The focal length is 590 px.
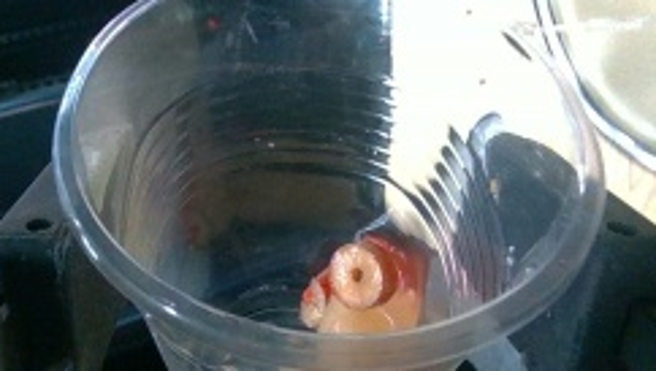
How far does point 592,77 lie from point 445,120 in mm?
43

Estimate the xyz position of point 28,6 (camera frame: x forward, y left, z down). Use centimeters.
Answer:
(146.5, 80.4, -48.0)

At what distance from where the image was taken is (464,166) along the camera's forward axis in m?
0.112

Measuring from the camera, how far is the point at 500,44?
0.317ft

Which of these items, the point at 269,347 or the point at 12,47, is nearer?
the point at 269,347

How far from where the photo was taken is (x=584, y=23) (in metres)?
0.136

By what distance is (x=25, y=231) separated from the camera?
6.9cm

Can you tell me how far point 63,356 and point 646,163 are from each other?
0.114 metres

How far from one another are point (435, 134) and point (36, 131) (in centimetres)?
121.0

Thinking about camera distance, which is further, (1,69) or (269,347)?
(1,69)

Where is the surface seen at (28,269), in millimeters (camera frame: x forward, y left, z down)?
(69, 37, 10)

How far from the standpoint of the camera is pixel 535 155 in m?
0.093

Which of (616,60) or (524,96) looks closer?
(524,96)

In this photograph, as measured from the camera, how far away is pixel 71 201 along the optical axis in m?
0.067

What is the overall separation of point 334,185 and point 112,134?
0.069 meters

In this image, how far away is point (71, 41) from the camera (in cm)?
167.1

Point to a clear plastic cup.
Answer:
(323, 220)

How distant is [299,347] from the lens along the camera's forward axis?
0.060m
